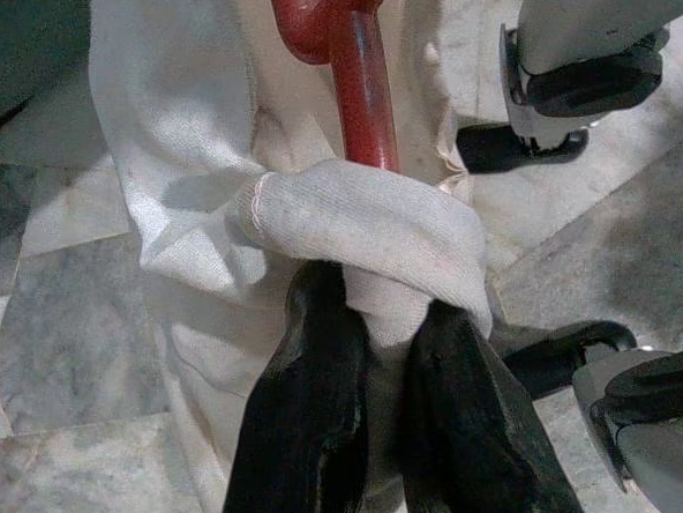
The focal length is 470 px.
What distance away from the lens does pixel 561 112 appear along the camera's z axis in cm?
34.8

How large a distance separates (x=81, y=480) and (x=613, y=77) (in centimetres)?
91.1

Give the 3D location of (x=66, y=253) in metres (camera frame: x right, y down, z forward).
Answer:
(-0.461, -0.005, 0.780)

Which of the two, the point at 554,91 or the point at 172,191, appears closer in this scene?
the point at 172,191

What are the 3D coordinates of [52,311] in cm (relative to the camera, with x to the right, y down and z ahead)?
(-48.7, 9.2, 78.2)

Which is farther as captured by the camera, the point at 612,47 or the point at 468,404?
the point at 612,47

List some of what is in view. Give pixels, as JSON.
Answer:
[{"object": "red hanger", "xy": [354, 64]}]

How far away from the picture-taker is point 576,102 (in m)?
0.33

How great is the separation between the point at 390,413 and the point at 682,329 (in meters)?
0.69

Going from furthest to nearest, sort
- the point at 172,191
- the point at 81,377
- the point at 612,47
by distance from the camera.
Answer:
the point at 81,377, the point at 612,47, the point at 172,191

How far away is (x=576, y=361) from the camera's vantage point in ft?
1.94

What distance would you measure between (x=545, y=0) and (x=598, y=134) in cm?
41.1

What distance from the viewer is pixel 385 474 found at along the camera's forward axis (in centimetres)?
7.4

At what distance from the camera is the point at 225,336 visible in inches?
4.85

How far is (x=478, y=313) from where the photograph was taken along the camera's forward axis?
0.237 ft

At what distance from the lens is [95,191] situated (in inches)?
30.48

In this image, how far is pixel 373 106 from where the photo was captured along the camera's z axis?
7.8 centimetres

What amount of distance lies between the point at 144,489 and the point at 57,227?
45.7 cm
